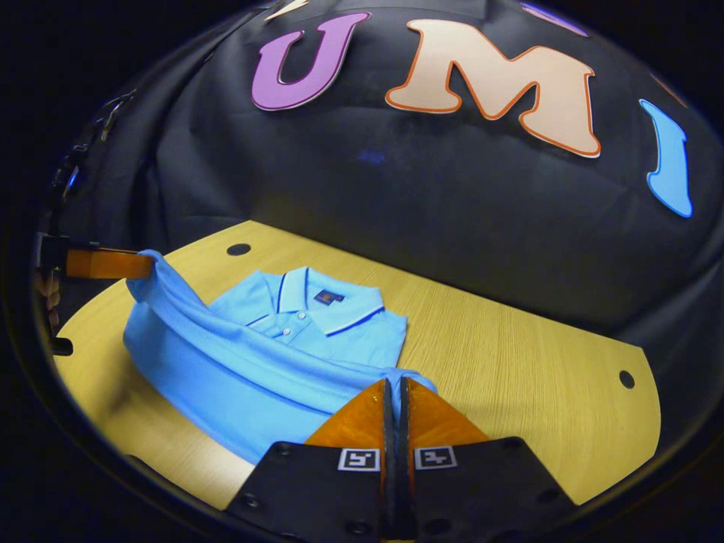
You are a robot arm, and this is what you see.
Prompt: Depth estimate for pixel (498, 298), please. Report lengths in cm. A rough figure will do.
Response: I'd say 41 cm.

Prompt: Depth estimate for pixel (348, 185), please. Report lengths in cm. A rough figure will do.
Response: I'd say 42 cm.

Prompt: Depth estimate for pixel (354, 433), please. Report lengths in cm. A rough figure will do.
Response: I'd say 8 cm.

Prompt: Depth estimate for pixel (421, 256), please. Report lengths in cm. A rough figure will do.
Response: I'd say 44 cm.

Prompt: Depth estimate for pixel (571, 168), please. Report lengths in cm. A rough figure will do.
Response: I'd say 24 cm.

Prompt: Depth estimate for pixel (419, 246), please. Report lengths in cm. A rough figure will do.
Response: I'd say 43 cm.

